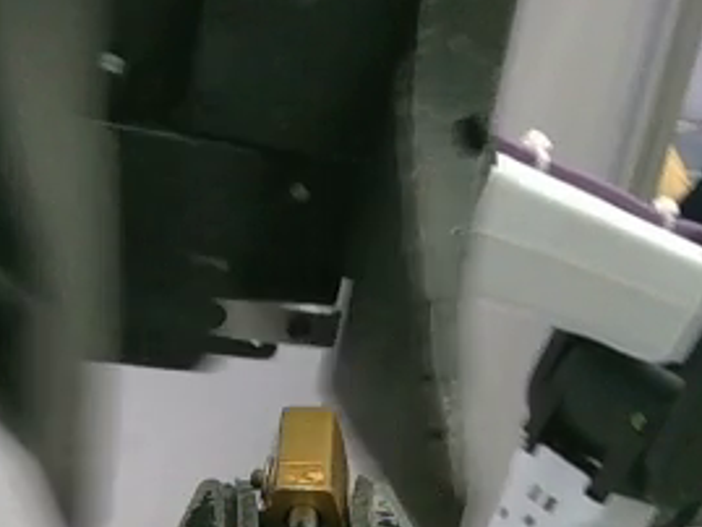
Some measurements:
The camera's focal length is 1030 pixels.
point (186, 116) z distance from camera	21.1 cm
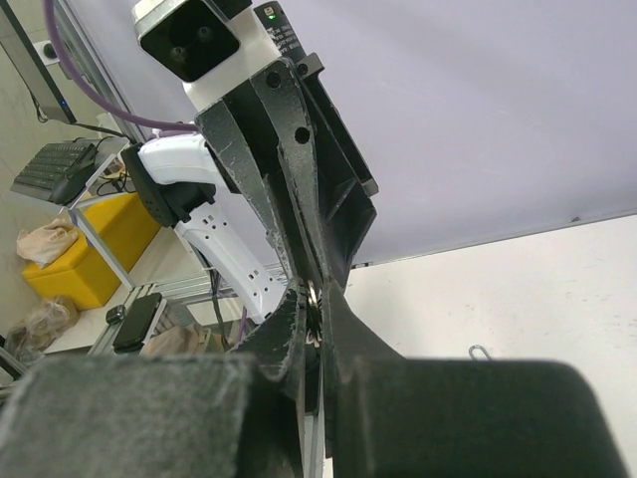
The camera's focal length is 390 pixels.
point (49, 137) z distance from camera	269.7 cm
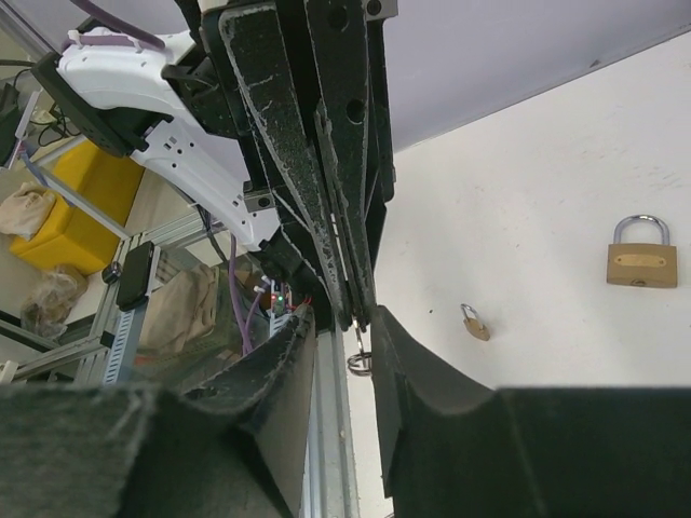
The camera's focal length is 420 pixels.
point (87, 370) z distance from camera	82.6 cm
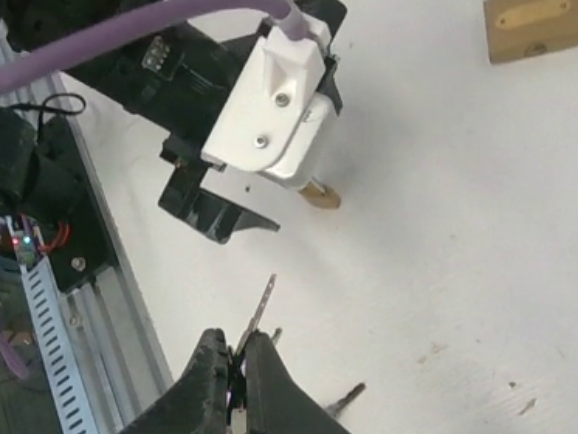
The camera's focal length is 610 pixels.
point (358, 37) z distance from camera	53.3 cm
